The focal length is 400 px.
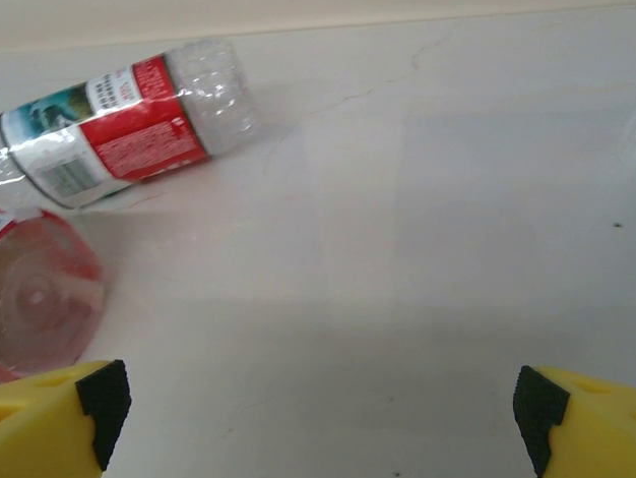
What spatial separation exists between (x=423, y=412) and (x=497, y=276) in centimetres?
7.4

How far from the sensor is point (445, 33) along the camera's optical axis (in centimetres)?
34.1

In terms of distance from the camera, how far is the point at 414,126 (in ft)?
0.867

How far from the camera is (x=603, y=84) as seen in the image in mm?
271

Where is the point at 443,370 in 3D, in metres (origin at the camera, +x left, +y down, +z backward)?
(-0.051, 0.053, -0.162)

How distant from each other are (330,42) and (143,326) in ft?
0.944

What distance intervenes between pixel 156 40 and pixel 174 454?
0.401m

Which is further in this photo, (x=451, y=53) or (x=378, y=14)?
(x=378, y=14)

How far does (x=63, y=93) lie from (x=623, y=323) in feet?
0.944

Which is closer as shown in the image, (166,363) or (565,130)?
(166,363)

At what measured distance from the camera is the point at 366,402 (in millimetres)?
157

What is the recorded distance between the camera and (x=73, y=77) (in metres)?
0.364

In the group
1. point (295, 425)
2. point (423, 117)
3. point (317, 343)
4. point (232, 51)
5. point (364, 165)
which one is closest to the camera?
point (295, 425)

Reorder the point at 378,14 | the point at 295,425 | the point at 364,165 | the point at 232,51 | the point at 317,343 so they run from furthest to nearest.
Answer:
1. the point at 378,14
2. the point at 364,165
3. the point at 232,51
4. the point at 317,343
5. the point at 295,425

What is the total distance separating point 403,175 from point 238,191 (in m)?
0.099

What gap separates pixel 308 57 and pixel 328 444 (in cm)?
30.1

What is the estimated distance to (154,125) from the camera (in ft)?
0.691

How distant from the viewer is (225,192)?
243 millimetres

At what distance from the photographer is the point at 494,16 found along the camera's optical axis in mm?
353

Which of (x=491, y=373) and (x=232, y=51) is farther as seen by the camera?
(x=232, y=51)

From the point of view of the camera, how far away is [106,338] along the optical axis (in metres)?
0.188

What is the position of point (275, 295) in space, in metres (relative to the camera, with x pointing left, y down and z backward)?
(0.020, 0.027, -0.193)

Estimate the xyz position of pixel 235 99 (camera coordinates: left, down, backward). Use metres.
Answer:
(0.046, -0.077, -0.220)
